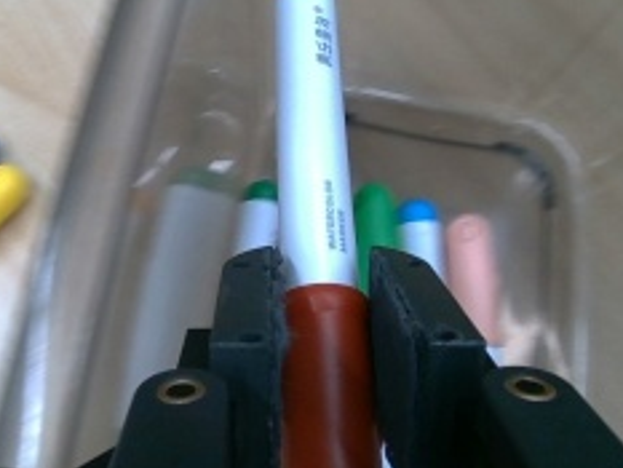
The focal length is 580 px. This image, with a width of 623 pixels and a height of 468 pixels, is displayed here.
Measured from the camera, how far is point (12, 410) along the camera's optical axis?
185mm

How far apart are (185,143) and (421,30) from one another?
11.1cm

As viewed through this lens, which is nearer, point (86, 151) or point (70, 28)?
point (86, 151)

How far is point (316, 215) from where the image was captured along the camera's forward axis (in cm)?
10.5

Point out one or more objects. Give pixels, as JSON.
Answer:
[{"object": "clear bin", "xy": [113, 175]}]

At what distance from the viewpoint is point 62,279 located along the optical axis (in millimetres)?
75

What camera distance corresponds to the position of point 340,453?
8.4 cm

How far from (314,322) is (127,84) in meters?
0.047

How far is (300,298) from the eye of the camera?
0.318 ft

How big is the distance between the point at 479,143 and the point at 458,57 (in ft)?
0.130

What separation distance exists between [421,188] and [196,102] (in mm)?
94

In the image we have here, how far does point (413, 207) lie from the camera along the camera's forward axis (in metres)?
0.206

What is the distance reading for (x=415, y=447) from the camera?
0.076 m

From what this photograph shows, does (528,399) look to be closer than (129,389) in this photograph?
Yes

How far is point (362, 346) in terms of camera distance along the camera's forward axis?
9.5 centimetres

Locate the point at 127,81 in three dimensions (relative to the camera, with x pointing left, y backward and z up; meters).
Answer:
(0.028, -0.086, 0.023)

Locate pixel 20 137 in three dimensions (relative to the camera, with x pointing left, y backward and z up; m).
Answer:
(0.111, -0.215, 0.037)

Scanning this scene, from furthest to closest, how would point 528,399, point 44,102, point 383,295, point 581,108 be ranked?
point 581,108 > point 44,102 > point 383,295 > point 528,399
